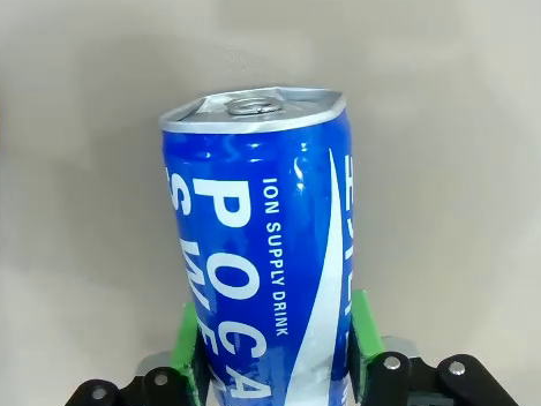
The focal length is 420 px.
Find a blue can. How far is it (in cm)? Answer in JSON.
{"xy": [258, 160], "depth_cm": 9.0}
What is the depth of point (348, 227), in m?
0.108
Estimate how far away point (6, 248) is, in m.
0.168
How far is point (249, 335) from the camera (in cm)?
10.9
